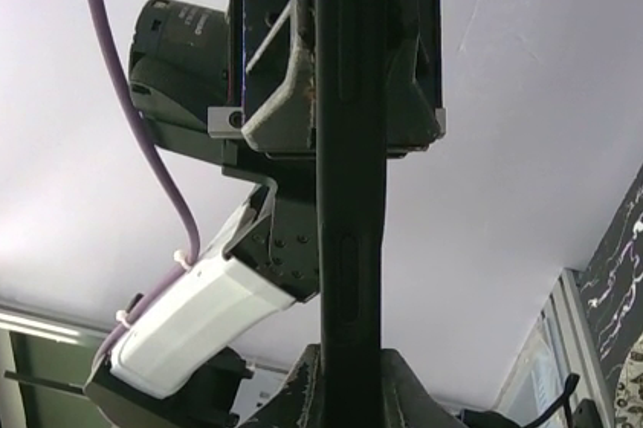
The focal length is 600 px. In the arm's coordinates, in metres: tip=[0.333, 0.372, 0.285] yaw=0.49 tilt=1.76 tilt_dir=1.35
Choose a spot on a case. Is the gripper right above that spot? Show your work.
Case: pixel (352, 135)
Going straight down, the gripper lands: right of the picture
Gap right in the picture ~ 0.049 m, ignoring height (the point only appears left of the landing spot because of the viewpoint)
Gap up in the picture ~ -0.033 m
Picture right, in the arm's axes = (cos(yaw), sin(yaw)) = (cos(0.49), sin(0.49)) = (0.882, 0.471)
Picture up, in the arm's axes = (-sin(yaw), cos(yaw)) = (-0.471, 0.882)
Move = gap right * picture right + gap up * picture up = 0.049 * (0.882, 0.471) + (-0.033) * (-0.471, 0.882) = (0.059, -0.006) m
Target = tip + move = (0.333, 0.372) + (0.059, -0.006) = (0.392, 0.366) m
Distance to move = sqrt(0.059**2 + (-0.006)**2) = 0.059 m
Lined up (within 0.02 m)? 0.059 >= 0.02, so no
